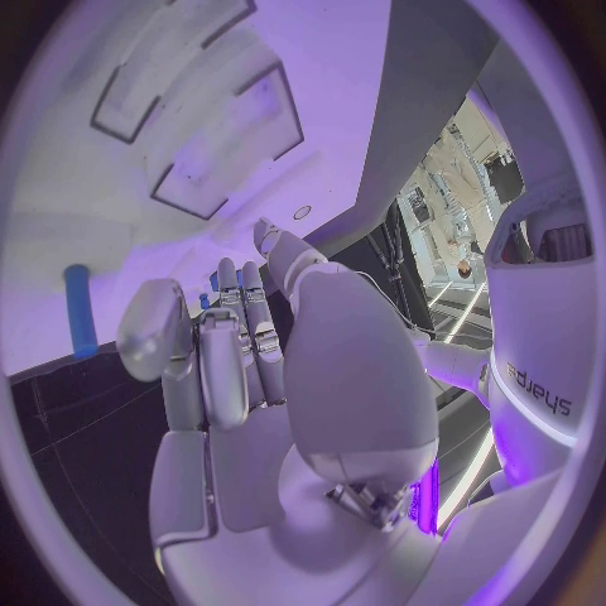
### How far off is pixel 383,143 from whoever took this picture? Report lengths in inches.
About 5.1 in.

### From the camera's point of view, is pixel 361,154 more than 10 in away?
Nope.

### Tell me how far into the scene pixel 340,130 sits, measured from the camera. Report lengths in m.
About 0.096 m.

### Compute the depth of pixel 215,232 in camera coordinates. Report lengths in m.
About 0.133 m.

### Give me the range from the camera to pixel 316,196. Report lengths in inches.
About 6.7 in.

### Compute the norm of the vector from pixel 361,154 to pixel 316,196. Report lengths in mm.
About 59 mm.

